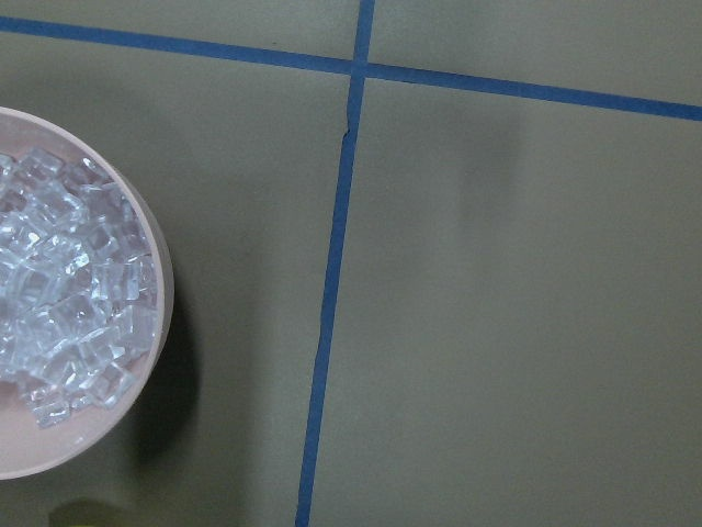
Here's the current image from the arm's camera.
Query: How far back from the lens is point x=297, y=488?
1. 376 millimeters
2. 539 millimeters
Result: 1
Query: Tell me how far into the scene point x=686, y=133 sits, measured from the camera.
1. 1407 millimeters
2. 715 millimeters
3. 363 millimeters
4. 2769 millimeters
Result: 3
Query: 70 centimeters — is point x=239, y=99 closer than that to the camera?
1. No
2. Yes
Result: 2
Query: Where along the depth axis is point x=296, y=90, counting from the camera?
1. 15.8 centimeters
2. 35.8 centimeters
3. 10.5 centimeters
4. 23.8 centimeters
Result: 2
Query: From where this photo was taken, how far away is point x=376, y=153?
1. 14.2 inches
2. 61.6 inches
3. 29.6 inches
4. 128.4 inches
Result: 1
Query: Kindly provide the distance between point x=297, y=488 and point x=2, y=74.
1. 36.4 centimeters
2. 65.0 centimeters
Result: 1
